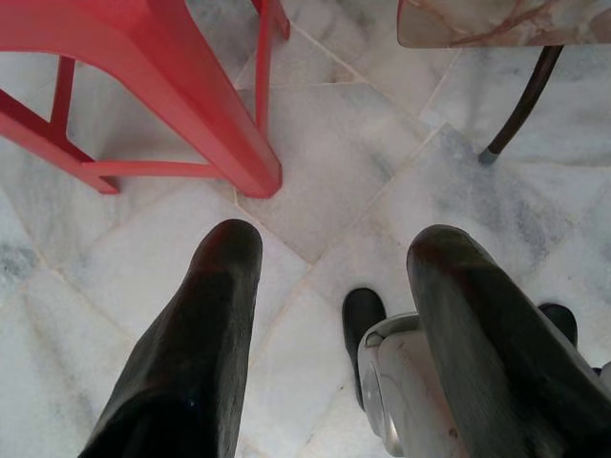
lens-to-pale marble floor at (353, 162) distance: 663 mm
range to the spot at (495, 205): 638 mm
the spot at (129, 257) observed depth: 673 mm
